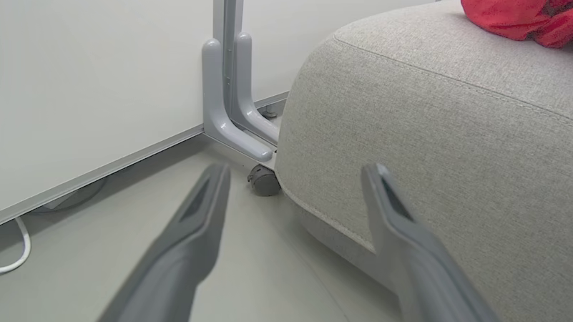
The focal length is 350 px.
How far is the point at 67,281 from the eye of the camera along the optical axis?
1.583ft

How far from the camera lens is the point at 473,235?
0.321 m

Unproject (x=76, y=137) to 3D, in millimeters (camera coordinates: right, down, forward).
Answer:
(-292, -34, 501)

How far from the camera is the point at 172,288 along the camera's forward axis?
0.069 meters

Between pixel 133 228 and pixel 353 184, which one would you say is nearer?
pixel 353 184

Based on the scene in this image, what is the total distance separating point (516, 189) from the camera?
0.932ft

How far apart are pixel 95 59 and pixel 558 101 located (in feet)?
1.724

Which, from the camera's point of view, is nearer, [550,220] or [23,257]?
[550,220]

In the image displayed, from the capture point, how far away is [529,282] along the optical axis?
302 mm

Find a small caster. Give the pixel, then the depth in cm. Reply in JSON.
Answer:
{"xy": [263, 180], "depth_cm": 65.1}

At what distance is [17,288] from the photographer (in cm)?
46.7

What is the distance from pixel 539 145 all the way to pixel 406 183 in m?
0.120

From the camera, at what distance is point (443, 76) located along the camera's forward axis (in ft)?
1.042

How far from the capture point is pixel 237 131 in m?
0.690

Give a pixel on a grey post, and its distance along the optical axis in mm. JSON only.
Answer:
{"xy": [228, 9], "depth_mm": 621}

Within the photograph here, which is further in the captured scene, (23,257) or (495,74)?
(23,257)

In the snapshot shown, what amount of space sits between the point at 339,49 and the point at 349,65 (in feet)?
0.094

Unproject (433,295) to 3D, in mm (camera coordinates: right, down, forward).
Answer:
(26, 24, 61)

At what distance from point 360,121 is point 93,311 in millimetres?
406
